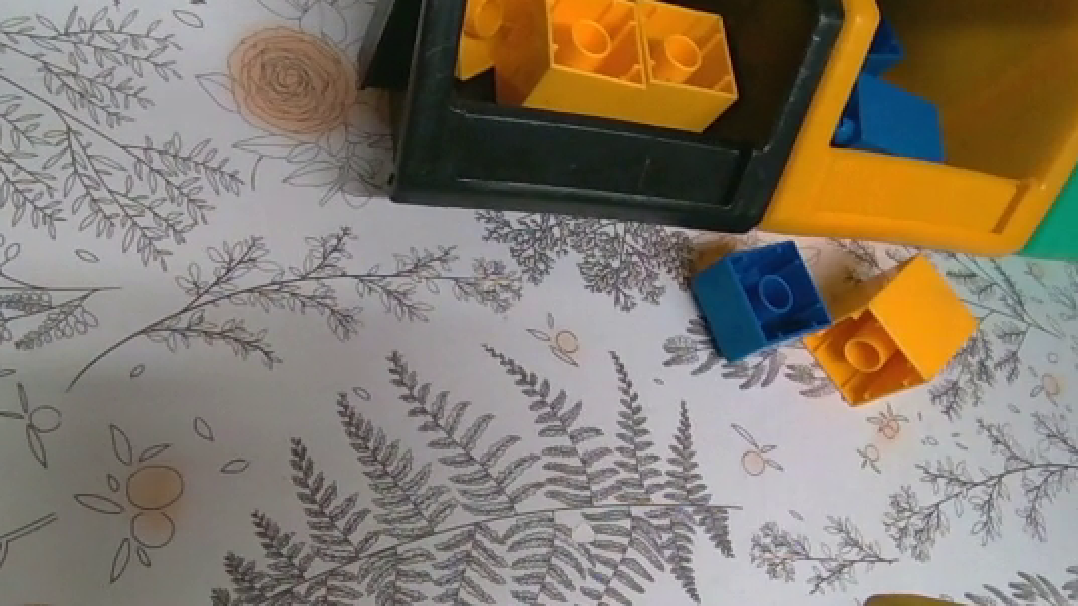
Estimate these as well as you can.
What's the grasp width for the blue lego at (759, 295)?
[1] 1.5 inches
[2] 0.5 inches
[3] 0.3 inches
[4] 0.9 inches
1
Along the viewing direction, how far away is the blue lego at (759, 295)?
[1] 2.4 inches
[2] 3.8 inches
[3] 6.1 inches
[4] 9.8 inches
4
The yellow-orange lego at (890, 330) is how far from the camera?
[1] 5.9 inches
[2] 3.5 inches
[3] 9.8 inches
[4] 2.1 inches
3
